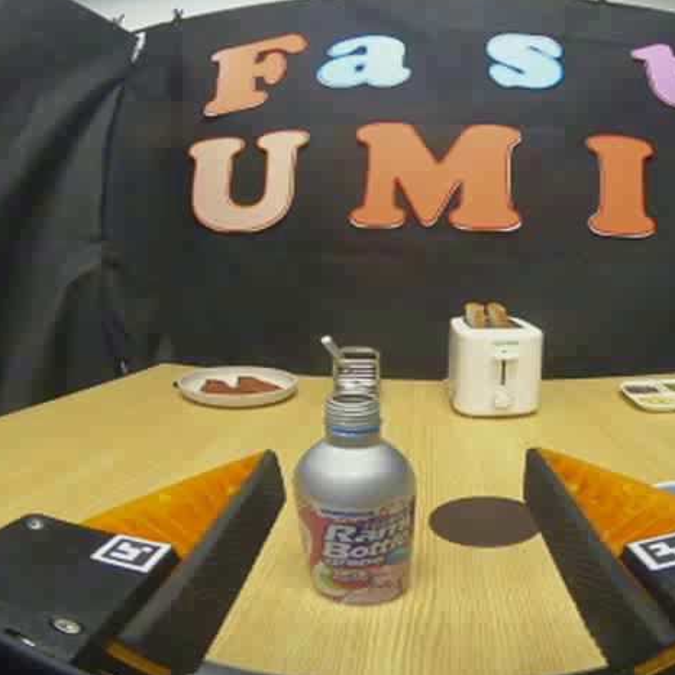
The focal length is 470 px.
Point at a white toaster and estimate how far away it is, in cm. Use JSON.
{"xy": [496, 364], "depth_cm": 61.6}
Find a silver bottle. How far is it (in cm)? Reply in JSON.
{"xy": [352, 507], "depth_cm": 21.8}
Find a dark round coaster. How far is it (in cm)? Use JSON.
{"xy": [483, 522], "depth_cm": 35.2}
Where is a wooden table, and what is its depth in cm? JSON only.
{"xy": [90, 451], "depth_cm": 46.1}
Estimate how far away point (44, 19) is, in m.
0.694
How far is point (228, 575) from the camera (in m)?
0.089
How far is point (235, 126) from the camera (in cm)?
92.0
